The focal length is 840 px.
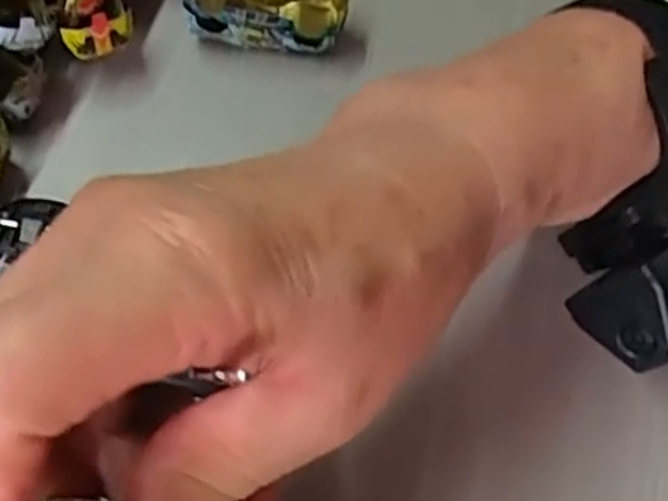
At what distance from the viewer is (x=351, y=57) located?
1.131 ft

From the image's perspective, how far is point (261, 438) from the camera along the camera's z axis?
16.2cm

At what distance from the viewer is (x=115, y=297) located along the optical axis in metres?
0.131

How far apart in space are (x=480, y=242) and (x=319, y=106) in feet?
0.528

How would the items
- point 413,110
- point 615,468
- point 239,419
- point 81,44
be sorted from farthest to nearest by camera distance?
point 81,44 > point 615,468 > point 413,110 > point 239,419

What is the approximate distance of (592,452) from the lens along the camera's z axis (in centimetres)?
25.2

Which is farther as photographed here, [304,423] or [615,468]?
[615,468]

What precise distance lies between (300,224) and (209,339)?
0.028 metres

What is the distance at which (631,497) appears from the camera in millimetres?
246

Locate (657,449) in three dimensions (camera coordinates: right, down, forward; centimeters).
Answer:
(9.6, 5.9, 25.0)

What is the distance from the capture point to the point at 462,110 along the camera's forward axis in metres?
0.196

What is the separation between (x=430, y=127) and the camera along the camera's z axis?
19.2 centimetres

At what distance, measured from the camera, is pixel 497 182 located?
18.7 centimetres

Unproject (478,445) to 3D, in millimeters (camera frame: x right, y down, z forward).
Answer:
(43, 58, 250)

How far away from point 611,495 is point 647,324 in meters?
0.052

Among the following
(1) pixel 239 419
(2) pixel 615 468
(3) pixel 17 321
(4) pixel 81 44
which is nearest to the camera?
(3) pixel 17 321

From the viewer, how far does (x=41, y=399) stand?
12.4 cm

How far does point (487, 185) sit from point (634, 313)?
8.3cm

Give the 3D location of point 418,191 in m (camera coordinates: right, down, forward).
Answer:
(0.017, -0.012, 0.172)

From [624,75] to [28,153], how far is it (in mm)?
208

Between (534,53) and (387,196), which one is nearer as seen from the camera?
(387,196)

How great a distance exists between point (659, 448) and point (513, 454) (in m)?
0.043

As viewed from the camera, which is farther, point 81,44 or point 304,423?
point 81,44
